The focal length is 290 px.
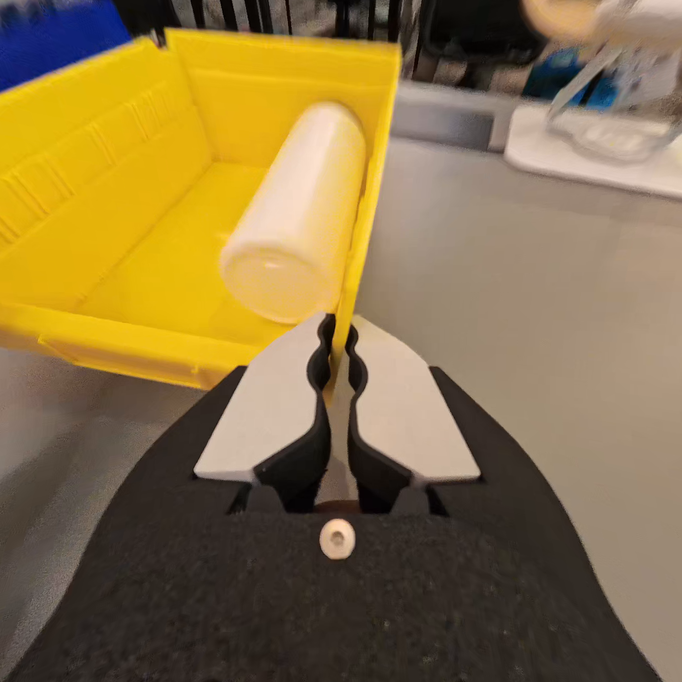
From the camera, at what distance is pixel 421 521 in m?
0.05

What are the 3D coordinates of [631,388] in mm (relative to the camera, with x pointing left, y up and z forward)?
(-194, -32, 192)

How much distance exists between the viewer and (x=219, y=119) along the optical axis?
0.29m

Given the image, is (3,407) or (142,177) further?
(142,177)

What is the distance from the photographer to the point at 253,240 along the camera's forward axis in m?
0.15

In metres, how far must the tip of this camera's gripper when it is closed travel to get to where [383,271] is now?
0.12

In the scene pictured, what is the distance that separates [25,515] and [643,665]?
24.7cm

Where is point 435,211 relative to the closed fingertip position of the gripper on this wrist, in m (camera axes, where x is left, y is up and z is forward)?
(-0.096, 0.121, 0.148)

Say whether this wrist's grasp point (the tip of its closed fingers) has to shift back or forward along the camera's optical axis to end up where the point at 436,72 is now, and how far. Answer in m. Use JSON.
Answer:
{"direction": "forward", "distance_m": 1.715}

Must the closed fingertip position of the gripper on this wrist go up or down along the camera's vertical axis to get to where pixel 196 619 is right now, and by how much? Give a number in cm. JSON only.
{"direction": "down", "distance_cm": 5.0}

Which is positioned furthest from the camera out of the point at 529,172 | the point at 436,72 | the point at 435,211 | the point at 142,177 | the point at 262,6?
the point at 262,6

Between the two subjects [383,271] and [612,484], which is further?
[383,271]

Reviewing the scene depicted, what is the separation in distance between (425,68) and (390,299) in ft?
7.20

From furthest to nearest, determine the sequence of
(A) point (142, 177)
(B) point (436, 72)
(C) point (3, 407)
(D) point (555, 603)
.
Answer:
1. (B) point (436, 72)
2. (A) point (142, 177)
3. (C) point (3, 407)
4. (D) point (555, 603)

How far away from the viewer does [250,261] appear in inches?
6.06

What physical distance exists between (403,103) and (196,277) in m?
0.41

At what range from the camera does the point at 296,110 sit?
274 millimetres

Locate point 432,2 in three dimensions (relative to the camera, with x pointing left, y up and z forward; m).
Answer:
(-0.354, 1.310, 1.108)

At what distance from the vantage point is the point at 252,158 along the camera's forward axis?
31.0 centimetres

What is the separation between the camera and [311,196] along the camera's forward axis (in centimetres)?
16.8

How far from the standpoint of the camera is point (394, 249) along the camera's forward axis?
0.857 ft

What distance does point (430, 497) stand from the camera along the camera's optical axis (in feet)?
0.20

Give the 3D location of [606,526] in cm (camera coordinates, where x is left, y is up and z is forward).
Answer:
(-14.0, -9.8, 15.1)

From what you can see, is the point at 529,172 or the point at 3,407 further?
the point at 529,172

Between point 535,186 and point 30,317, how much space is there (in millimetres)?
433

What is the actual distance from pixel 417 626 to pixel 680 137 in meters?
0.60

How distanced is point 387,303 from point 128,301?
195 mm
